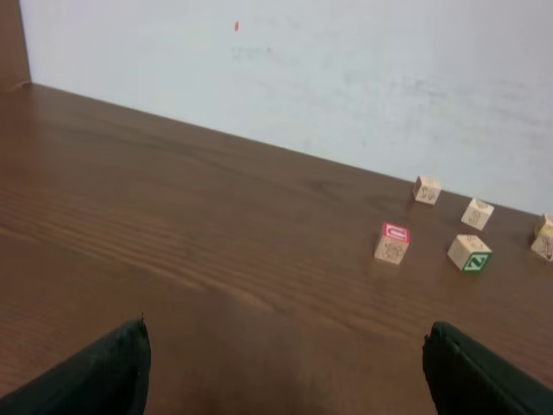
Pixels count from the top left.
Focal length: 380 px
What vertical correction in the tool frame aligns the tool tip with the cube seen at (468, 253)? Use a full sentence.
For the arm to point straight at the cube seen at (468, 253), its up/down shift in the tool frame is 15.8 cm down.
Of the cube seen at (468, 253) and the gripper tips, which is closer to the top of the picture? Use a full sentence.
The cube seen at (468, 253) is nearer the top of the picture than the gripper tips.
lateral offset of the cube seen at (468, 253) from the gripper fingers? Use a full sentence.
Taken left-right from the claw, the cube seen at (468, 253) is located 20.2 cm to the right.
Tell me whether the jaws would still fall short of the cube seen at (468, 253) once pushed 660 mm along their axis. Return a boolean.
false
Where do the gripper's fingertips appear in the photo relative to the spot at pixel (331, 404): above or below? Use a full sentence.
In the photo, the gripper's fingertips are above the spot at pixel (331, 404).
